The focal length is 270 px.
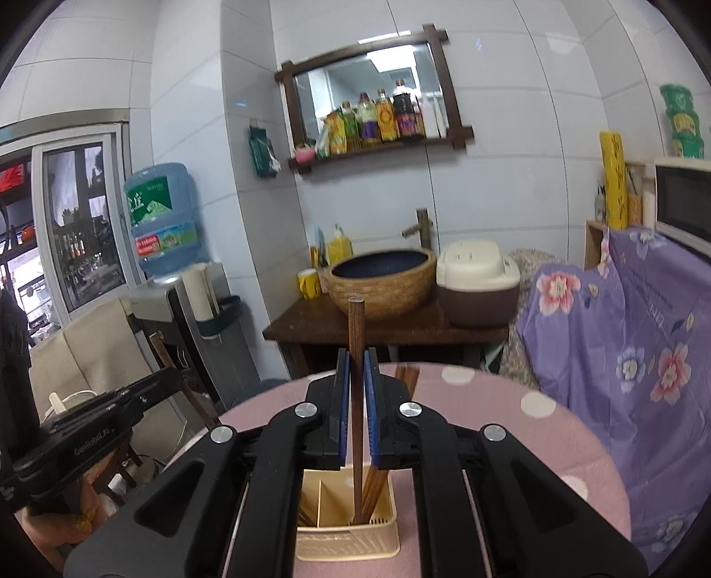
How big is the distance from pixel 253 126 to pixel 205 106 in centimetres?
21.1

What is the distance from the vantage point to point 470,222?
101.5cm

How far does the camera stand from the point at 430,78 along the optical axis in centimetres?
83.8

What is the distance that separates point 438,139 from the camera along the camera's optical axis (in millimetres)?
863

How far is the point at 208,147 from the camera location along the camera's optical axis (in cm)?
78.3

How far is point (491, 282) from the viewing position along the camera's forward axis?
1.978 feet

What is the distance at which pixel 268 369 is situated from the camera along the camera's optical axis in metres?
1.076

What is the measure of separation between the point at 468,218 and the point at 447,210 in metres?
0.092

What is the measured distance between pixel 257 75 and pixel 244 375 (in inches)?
50.54

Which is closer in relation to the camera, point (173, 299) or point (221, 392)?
point (173, 299)

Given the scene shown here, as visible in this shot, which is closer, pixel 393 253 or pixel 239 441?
pixel 239 441

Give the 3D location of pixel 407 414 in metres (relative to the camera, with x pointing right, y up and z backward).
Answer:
(0.016, -0.040, -0.077)

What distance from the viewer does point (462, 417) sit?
0.417 m

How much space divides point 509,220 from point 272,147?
981 mm

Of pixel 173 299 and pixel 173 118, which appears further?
pixel 173 118

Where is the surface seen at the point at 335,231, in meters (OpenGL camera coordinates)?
(-0.088, 0.238, -1.157)

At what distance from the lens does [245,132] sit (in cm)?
82.9
